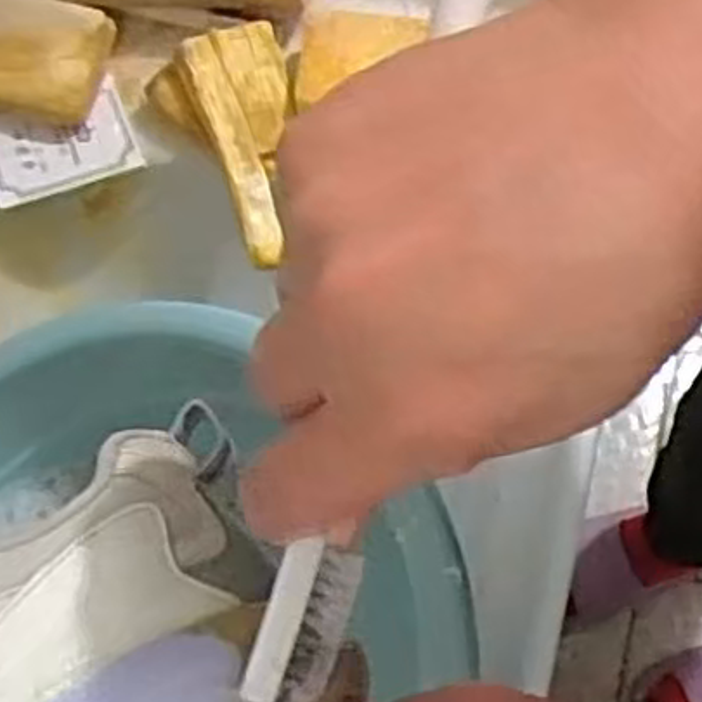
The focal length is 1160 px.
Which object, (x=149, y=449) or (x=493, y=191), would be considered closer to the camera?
(x=493, y=191)

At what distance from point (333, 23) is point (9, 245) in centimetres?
22.0

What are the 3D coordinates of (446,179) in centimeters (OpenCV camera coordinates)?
(1.7, -3.0, 20.7)

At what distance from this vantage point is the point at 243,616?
274 millimetres

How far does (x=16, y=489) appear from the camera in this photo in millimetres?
611

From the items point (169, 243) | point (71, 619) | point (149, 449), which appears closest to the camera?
point (71, 619)

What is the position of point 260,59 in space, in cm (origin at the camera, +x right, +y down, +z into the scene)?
(-4.7, -15.6, 63.5)

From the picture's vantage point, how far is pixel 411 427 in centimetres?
20.4

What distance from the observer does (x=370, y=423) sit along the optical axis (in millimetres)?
207

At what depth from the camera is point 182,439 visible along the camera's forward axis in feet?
1.05

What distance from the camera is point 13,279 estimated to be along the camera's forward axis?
687 mm

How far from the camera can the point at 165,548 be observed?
0.920 feet

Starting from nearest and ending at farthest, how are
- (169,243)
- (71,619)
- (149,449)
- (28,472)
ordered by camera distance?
(71,619) < (149,449) < (28,472) < (169,243)

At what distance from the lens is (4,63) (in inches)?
24.75

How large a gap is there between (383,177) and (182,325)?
34.5 centimetres

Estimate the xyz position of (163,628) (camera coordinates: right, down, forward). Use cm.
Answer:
(-4.3, 6.4, 27.0)

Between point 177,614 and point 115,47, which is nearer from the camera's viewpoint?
point 177,614

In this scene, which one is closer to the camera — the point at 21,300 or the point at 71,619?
the point at 71,619

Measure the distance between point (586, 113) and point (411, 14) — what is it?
45.8 centimetres

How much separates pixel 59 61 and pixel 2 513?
9.34 inches

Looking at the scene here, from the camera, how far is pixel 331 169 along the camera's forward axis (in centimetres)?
21.3
